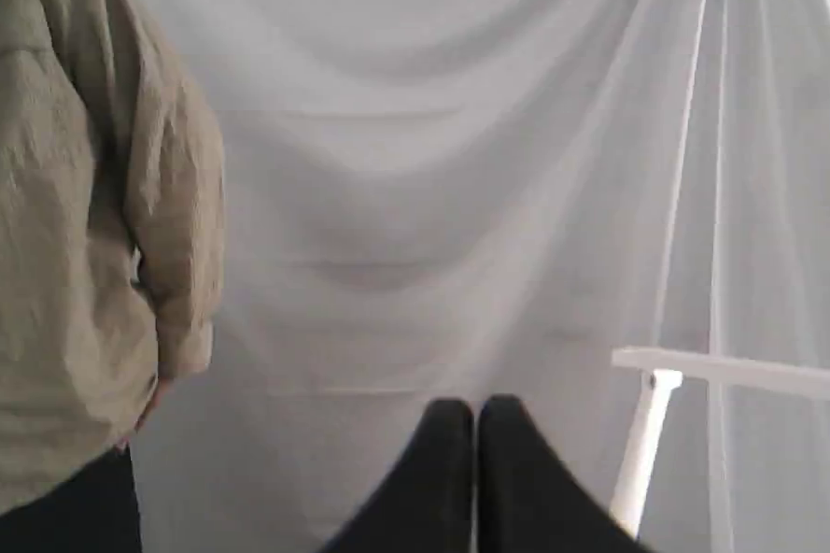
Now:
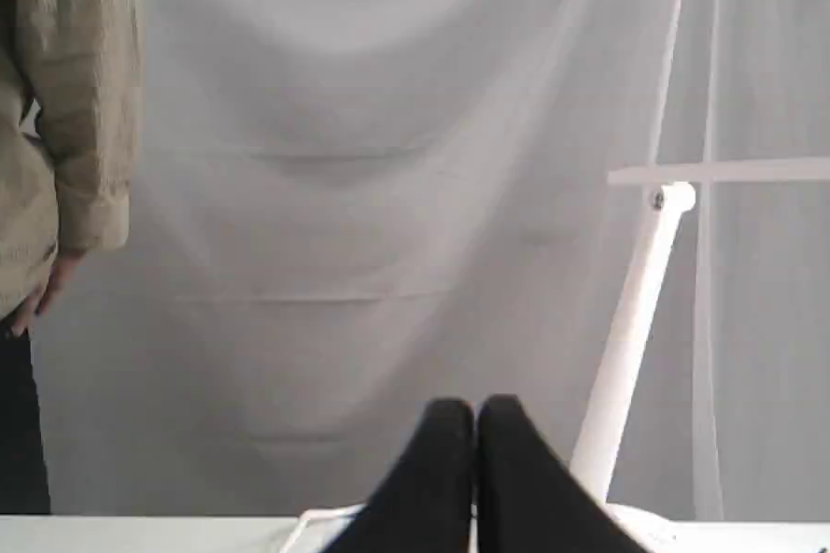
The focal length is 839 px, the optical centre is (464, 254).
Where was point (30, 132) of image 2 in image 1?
[134, 277]
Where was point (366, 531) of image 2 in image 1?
on the gripper
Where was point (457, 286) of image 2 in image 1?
[494, 380]
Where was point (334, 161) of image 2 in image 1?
[381, 268]
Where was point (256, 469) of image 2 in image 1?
[314, 550]
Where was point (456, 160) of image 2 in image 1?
[490, 265]
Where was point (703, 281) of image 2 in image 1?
[715, 382]
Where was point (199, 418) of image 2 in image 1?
[262, 503]
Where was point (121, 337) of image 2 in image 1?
[193, 430]
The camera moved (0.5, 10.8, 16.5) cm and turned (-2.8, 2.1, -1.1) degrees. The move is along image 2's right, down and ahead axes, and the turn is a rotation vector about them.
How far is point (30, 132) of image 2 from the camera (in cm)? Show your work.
Match in image 1: (134, 277)
Lens distortion: small
Without the rotation = (134, 277) rotated by (2.8, -2.1, 1.1) degrees = (98, 229)
Shift in y = 229 − 132 = 97 px
Pixels from centre = 229 − 254 = -25 px
Depth = (focal length × move down − pixels from centre × move ahead) ÷ shift = (839 × 10.8 − (-25) × 16.5) ÷ 97 = (9061.2 − (-412.5)) ÷ 97 = 9473.7 ÷ 97 = 97.7 cm
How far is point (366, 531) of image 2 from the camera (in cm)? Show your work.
Match in image 1: it moves with the camera, so can't triangulate
Estimated depth ≈ 8.0 cm
